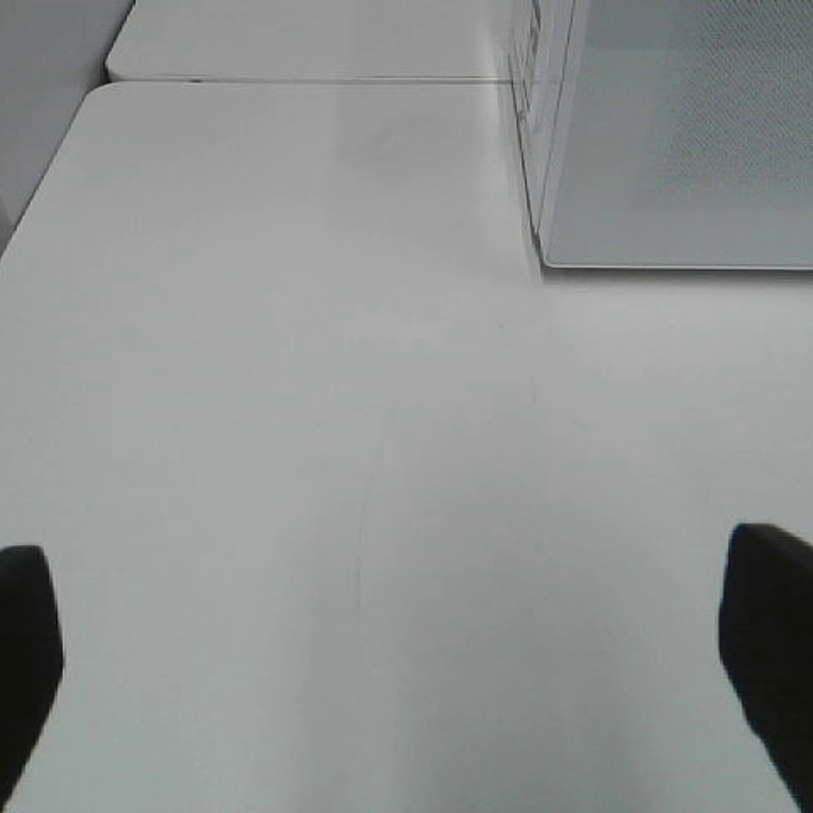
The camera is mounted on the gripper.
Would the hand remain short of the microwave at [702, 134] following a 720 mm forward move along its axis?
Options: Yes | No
No
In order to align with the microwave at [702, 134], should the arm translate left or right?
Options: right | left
right
